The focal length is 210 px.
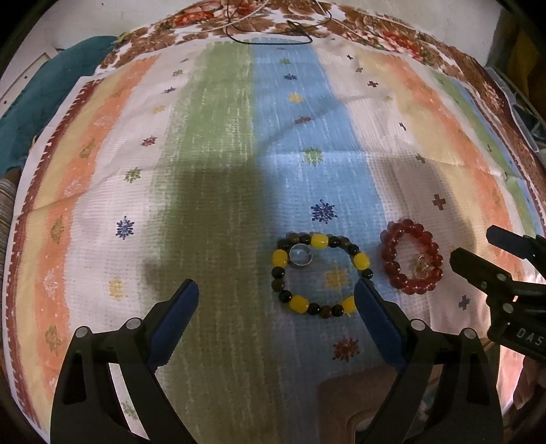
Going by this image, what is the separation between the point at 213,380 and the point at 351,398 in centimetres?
10.6

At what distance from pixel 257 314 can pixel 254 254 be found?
46mm

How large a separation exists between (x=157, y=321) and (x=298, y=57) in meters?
0.414

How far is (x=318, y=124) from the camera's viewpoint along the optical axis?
8.44 inches

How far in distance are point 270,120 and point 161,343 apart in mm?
228

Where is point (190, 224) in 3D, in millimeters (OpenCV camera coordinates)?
(-72, -1, 165)

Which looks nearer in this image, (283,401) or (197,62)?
(283,401)

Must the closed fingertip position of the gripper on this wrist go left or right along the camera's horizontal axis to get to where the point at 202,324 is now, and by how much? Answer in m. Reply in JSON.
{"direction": "left", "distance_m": 0.054}

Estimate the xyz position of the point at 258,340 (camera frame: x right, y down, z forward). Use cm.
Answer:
(-1.3, 8.1, 13.2)

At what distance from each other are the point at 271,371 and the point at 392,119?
31.1 cm

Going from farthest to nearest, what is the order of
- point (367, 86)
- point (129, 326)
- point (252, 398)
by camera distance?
1. point (367, 86)
2. point (252, 398)
3. point (129, 326)

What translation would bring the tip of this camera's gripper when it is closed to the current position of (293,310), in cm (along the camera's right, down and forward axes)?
(1.3, 2.7, 1.3)

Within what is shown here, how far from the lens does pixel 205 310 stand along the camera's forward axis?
0.455ft

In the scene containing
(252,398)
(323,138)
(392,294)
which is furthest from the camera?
(323,138)

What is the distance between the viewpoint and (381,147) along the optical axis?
20.6cm

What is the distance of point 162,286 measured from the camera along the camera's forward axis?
5.62 inches

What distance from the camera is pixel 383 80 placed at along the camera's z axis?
0.279 m

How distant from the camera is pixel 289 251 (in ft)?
0.527

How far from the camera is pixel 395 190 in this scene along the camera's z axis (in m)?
0.185

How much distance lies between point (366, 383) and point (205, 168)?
9.33 inches

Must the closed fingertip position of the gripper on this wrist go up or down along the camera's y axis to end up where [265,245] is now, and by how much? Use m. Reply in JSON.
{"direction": "up", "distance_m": 0.019}

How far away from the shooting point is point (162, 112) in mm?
221

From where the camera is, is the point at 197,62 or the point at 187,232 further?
the point at 197,62

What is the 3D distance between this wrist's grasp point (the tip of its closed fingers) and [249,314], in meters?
0.035

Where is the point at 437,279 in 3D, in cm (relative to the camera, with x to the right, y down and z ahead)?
(15.1, 5.1, 15.0)

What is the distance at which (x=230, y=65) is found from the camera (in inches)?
10.64

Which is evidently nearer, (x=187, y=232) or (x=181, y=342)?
(x=181, y=342)
